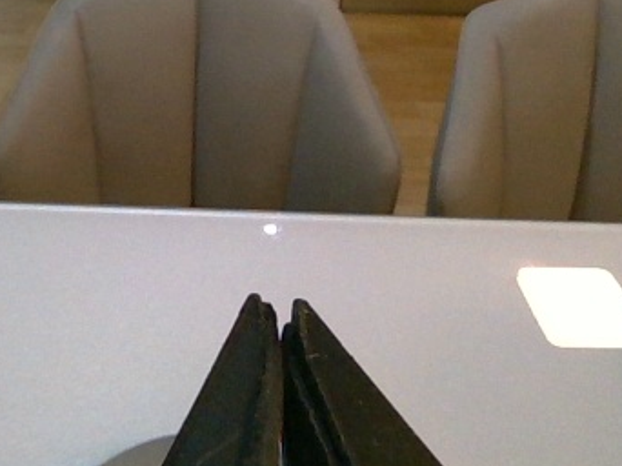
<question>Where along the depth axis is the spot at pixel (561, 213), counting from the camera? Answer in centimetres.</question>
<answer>100.7 cm</answer>
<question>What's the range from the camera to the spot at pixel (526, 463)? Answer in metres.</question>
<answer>0.551 m</answer>
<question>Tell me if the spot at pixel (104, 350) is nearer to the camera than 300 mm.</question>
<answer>no</answer>
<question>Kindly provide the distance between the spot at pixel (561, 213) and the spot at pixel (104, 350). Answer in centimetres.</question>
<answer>66.2 cm</answer>
